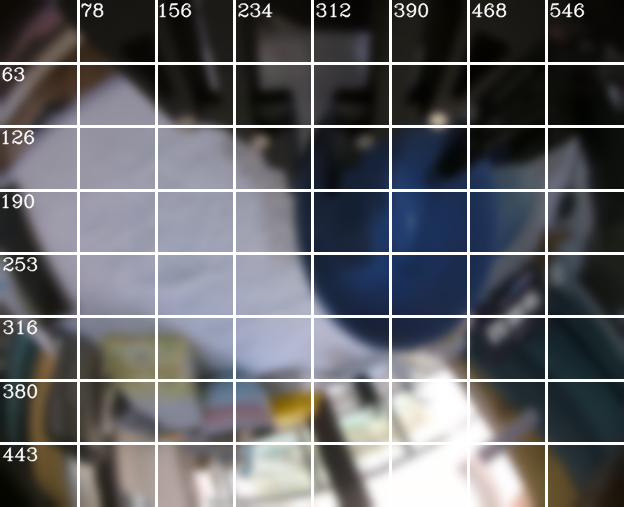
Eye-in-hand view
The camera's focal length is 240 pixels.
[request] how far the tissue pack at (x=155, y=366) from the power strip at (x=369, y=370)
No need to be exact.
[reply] Roughly 40 cm.
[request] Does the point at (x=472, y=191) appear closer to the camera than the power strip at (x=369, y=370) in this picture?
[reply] Yes.
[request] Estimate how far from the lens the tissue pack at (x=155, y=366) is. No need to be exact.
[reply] Roughly 21 cm.
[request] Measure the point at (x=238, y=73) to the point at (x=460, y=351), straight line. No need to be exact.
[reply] Roughly 63 cm.
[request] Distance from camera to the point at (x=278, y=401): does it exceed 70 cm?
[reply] No.
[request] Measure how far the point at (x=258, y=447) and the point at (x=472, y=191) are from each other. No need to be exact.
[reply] Roughly 234 cm.
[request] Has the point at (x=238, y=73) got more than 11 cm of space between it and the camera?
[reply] No.
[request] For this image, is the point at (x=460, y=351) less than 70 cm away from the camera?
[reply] Yes.
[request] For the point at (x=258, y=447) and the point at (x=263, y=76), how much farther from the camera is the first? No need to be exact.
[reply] Roughly 142 cm.
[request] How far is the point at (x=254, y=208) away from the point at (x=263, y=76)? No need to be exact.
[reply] Roughly 11 cm.
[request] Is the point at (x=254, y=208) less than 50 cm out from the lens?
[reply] Yes.
